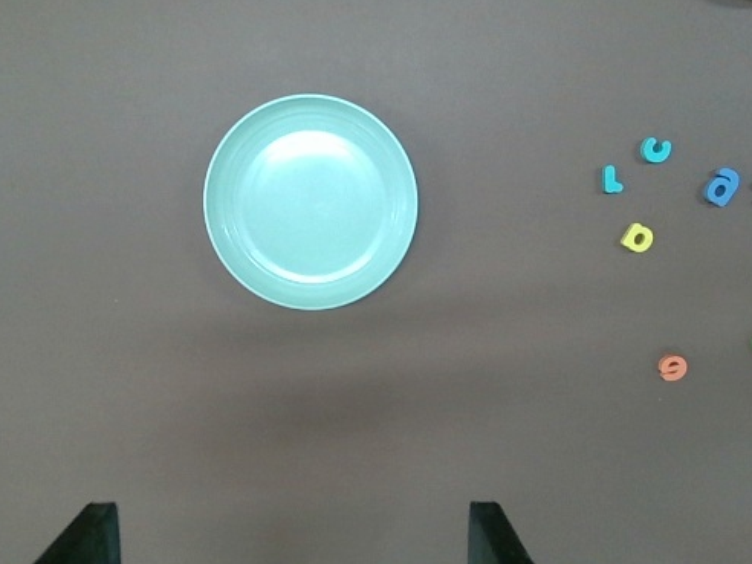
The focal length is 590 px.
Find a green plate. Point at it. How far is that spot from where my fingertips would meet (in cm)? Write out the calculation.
Where the fingertips would meet: at (296, 514), depth ≈ 16.4 cm
Green plate: at (309, 191), depth ≈ 56.1 cm
Ahead = object depth − fingertip depth = 56.1 − 16.4 = 39.7 cm
Right of the fingertips ≈ -1.2 cm
Down from the fingertips ≈ -15.6 cm
Distance = √(ahead² + right² + down²) = √(39.7² + (-1.2)² + (-15.6)²) = 42.7 cm
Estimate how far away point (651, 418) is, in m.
0.60
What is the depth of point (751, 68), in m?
0.54
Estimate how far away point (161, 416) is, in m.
0.61
